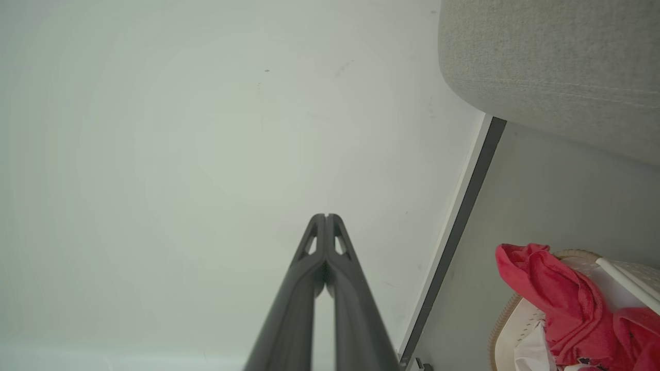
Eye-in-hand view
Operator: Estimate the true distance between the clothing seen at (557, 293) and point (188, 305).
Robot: That's roughly 99.0 centimeters.
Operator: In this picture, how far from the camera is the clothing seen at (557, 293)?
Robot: 33.4 centimeters.
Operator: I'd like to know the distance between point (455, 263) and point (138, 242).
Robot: 99.0 centimeters
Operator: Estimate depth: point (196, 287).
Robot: The camera is 82.6 centimeters from point (196, 287).
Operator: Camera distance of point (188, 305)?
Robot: Approximately 86.0 centimeters.
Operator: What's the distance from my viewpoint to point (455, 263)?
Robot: Approximately 81.8 centimeters.
